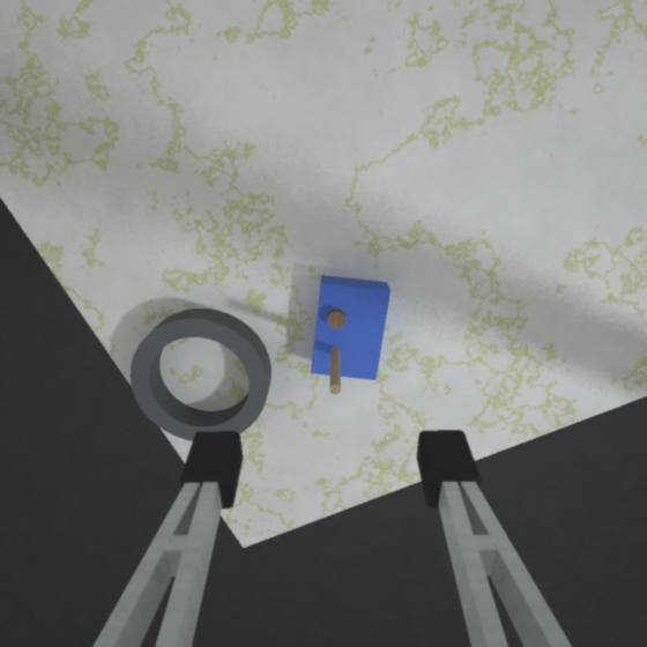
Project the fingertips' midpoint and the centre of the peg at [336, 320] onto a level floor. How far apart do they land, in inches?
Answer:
1.9
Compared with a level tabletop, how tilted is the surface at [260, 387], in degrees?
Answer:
1
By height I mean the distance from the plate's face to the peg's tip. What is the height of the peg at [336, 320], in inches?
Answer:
0.3
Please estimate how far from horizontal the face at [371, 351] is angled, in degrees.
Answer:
0
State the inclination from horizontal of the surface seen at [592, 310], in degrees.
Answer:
0
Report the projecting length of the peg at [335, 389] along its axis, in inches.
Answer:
2.4
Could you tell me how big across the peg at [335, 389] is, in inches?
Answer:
0.3
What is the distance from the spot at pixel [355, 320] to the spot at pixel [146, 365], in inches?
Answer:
6.3
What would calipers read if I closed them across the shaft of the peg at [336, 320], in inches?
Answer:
0.5
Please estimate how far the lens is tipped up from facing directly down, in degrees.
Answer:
20
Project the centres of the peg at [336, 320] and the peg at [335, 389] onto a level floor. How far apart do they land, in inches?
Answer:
1.1
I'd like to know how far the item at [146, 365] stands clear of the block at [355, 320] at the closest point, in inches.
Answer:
1.3
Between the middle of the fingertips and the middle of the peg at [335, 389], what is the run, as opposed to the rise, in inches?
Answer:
3.0
